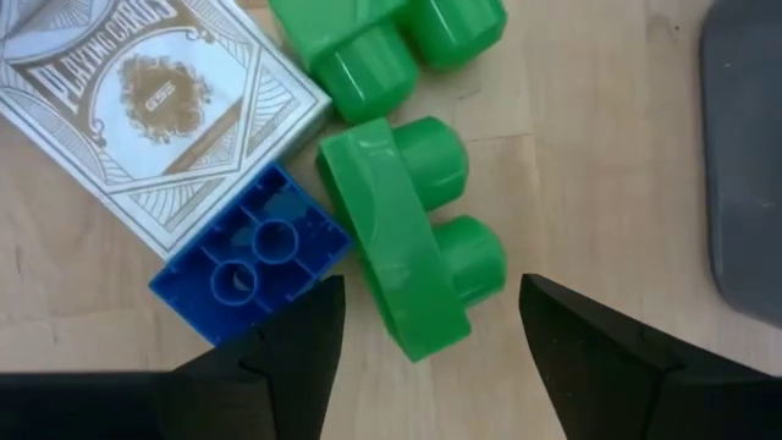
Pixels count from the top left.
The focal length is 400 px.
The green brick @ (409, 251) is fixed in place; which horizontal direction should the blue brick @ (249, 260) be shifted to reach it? Right
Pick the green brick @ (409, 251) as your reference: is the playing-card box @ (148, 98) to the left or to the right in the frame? Left
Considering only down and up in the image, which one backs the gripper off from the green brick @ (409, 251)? Down
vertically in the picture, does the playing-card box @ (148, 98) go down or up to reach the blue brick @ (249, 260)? Down
